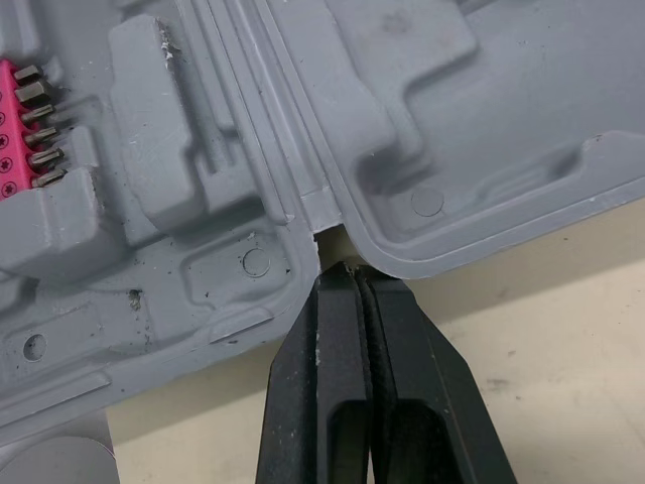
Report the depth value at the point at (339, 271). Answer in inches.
around 3.5 in
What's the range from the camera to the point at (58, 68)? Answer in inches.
around 5.1 in
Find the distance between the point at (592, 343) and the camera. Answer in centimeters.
around 10.1 cm
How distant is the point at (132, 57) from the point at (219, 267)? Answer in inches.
around 2.5 in
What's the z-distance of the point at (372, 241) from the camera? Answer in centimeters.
around 8.4 cm
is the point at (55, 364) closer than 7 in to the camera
yes
